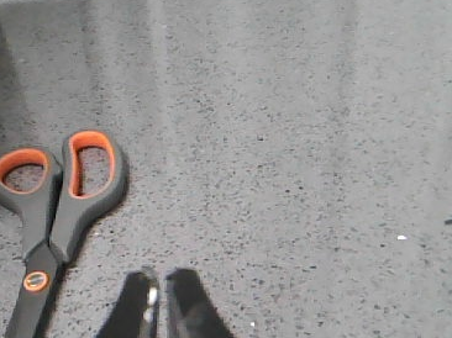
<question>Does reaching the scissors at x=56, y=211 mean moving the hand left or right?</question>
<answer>Left</answer>
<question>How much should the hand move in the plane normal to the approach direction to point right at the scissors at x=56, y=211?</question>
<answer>0.053 m left, then 0.070 m down</answer>
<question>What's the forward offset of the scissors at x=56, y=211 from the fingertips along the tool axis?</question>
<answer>0.185 m</answer>
